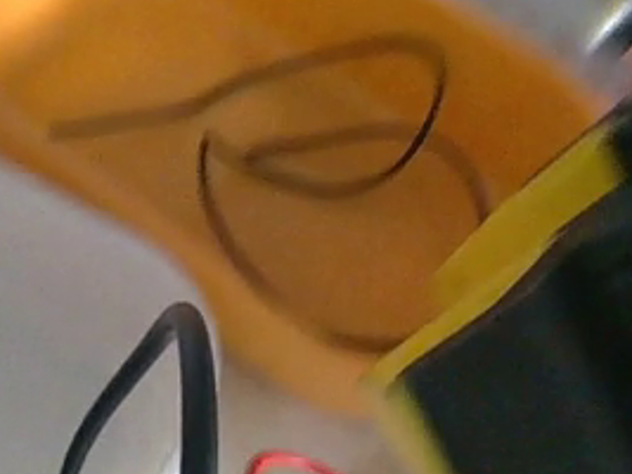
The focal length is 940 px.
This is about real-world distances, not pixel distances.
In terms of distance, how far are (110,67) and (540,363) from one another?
0.963ft

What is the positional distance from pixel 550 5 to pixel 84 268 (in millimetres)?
297

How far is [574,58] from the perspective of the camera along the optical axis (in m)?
0.475

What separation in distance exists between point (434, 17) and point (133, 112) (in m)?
0.130

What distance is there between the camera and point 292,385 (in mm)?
332

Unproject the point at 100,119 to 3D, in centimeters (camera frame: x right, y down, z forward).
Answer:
(-9.2, -5.0, 39.1)

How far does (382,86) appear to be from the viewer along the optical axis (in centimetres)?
41.7

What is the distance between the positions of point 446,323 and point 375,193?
0.702ft

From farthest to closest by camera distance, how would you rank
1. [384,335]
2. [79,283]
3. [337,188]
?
[337,188] > [384,335] > [79,283]

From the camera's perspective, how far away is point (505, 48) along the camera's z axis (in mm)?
375

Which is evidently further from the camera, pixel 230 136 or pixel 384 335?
pixel 230 136

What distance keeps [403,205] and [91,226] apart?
0.501 ft

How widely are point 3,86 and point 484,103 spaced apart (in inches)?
7.85

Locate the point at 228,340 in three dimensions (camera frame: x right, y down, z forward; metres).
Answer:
(-0.031, 0.036, 0.328)

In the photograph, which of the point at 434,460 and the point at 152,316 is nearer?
the point at 434,460

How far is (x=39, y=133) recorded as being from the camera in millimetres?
308

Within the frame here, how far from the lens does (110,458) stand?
31.5 cm

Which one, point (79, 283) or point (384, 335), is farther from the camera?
point (384, 335)

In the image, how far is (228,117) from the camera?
1.332 ft

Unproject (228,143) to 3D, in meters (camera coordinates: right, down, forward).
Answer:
(-0.038, -0.040, 0.399)

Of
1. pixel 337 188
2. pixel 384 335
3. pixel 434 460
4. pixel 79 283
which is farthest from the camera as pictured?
pixel 337 188

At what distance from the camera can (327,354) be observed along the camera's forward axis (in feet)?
0.961

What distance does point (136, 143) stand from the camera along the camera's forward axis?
389mm
